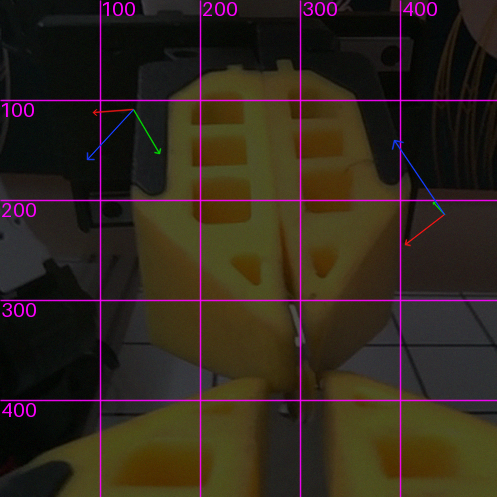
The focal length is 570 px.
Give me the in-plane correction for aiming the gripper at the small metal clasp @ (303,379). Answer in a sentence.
I'd say 0.0 inches right and 0.3 inches up.
